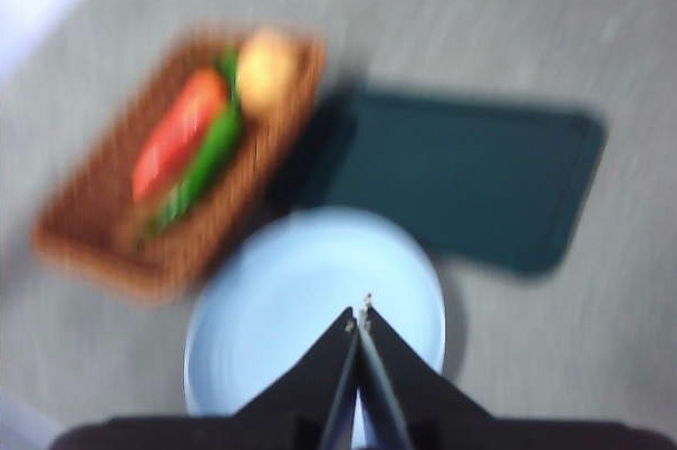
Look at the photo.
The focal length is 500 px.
lateral move to align with the pepper near (199, 169) ... Left: 153 mm
the blue plate near (293, 291) horizontal side vs hand ... Left
the blue plate near (293, 291) depth along approach from the jaw tips ... 264 mm
the pepper near (199, 169) offset from the jaw tips along pointing direction ... 365 mm
